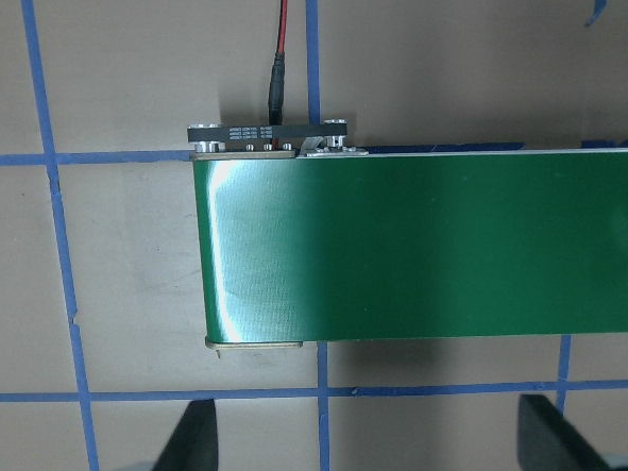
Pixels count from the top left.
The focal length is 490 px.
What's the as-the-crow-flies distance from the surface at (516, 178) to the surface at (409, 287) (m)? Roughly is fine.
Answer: About 0.12 metres
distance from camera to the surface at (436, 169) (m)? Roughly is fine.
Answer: About 0.37 metres
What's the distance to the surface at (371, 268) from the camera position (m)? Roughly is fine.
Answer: About 0.39 metres
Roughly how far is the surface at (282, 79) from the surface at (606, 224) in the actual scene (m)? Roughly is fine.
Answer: About 0.29 metres
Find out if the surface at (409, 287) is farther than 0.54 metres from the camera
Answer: No
